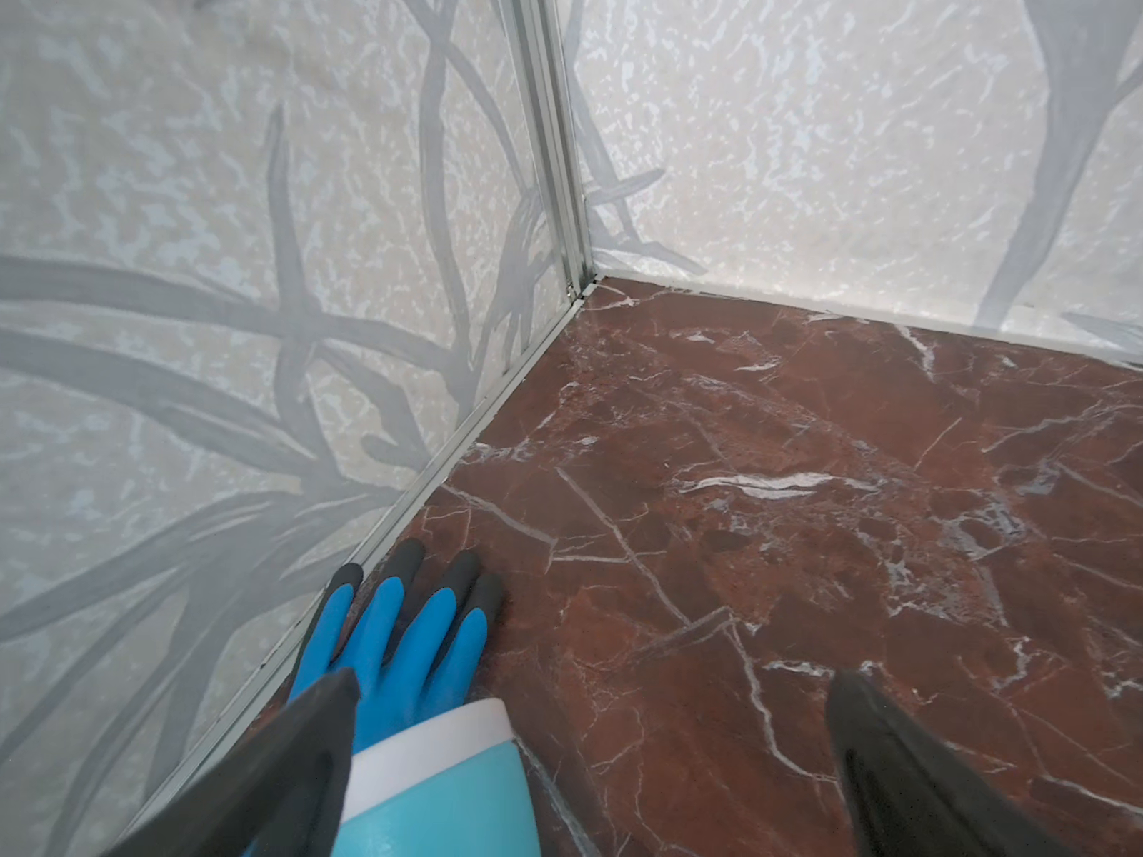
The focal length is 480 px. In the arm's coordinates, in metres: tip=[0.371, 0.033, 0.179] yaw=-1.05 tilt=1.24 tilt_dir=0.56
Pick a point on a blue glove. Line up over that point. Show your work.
Blue glove: at (410, 644)
Where the gripper would land: (640, 823)
Gap right in the picture ≈ -0.118 m
Gap up in the picture ≈ 0.072 m
Picture right, in the arm's axes = (cos(yaw), sin(yaw)) = (cos(-1.05), sin(-1.05)) = (0.498, -0.867)
Picture up, in the arm's axes = (-sin(yaw), cos(yaw)) = (0.867, 0.498)
Move = gap right * picture right + gap up * picture up = -0.118 * (0.498, -0.867) + 0.072 * (0.867, 0.498) = (0.004, 0.138) m
New position = tip + move = (0.371, 0.033) + (0.004, 0.138) = (0.375, 0.171) m
Length of the move = sqrt(0.004^2 + 0.138^2) = 0.138 m
Lined up already (within 0.02 m)? 0.138 >= 0.02, so no
